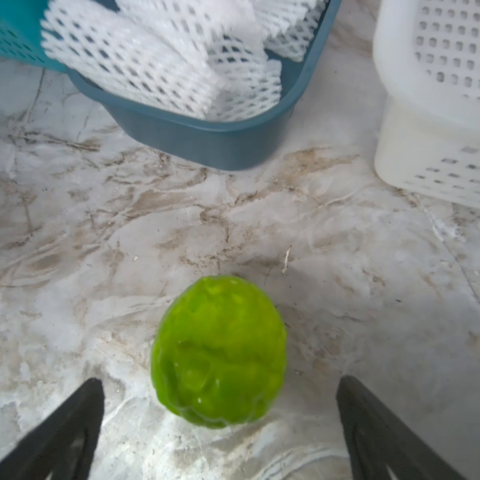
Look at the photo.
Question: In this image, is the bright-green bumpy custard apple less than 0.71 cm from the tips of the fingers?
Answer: Nope.

